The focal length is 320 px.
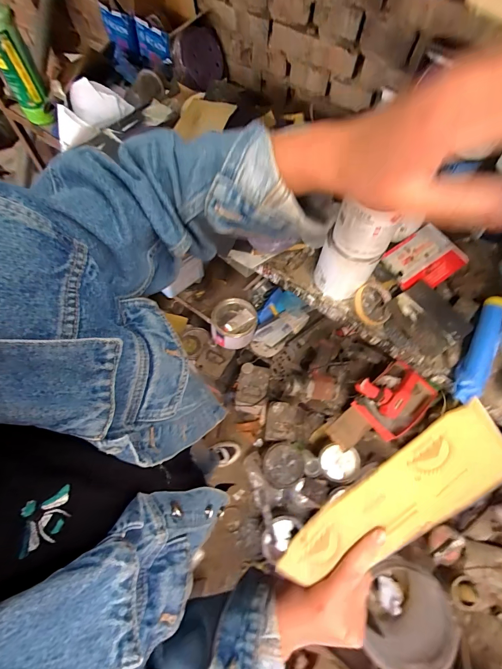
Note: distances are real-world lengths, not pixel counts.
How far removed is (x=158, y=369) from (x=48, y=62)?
5.470ft

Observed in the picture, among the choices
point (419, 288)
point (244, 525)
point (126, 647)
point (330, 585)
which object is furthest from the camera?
point (244, 525)

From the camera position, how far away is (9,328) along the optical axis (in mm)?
208

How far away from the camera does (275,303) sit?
45.32 inches

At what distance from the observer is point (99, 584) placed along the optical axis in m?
0.193

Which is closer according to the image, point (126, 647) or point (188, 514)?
point (126, 647)

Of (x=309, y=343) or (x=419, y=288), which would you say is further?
(x=309, y=343)

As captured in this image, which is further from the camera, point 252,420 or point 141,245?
point 252,420

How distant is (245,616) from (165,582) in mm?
129

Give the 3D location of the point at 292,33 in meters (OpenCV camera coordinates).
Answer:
(0.104, -0.755, 0.796)

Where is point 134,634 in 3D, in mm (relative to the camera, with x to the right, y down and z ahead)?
(-75, 192, 203)

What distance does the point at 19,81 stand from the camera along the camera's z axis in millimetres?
766

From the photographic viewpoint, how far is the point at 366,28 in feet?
2.286

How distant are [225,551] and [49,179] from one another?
142.6 centimetres

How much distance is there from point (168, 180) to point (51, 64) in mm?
1530

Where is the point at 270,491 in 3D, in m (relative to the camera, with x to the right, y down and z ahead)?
(0.078, 0.641, 1.297)

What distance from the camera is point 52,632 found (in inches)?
7.07

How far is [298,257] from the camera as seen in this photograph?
2.263 ft

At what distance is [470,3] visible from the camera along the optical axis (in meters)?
0.210

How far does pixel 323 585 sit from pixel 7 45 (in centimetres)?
113.7

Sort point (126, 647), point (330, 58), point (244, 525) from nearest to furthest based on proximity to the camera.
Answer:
point (126, 647) → point (330, 58) → point (244, 525)

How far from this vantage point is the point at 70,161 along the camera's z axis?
30.2cm

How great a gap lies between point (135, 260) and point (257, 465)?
1217 mm
